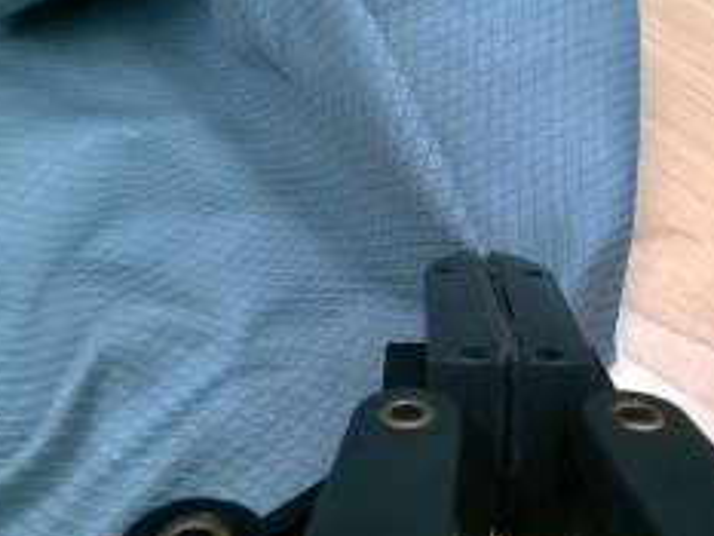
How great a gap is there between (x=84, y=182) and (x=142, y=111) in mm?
25

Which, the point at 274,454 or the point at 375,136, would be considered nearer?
the point at 274,454

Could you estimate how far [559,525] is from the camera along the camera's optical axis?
0.08 metres

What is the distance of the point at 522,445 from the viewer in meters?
0.08

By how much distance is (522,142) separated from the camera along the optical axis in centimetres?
13.0

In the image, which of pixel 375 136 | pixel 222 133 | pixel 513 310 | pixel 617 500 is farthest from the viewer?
pixel 222 133

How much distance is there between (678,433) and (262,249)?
9.7 cm

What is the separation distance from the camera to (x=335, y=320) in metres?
0.13

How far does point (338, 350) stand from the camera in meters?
0.12

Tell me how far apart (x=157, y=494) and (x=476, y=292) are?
2.25 inches

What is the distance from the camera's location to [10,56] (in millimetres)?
185

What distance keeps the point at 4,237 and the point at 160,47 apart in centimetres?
6.7

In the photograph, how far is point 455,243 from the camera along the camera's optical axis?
0.12m

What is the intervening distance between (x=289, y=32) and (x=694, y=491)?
12.9 centimetres

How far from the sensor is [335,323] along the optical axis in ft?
0.42

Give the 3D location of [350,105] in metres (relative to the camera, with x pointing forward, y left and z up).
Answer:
(0.135, 0.001, 0.032)

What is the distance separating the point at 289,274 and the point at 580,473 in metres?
0.08

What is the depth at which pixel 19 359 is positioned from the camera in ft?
0.41

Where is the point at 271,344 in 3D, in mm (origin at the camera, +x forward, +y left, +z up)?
(126, 15, -14)

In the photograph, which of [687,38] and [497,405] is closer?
[497,405]

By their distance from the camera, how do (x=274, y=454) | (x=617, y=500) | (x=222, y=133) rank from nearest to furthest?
(x=617, y=500)
(x=274, y=454)
(x=222, y=133)

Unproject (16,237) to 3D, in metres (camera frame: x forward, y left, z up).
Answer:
(0.148, 0.071, 0.006)

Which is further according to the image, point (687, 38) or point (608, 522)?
point (687, 38)
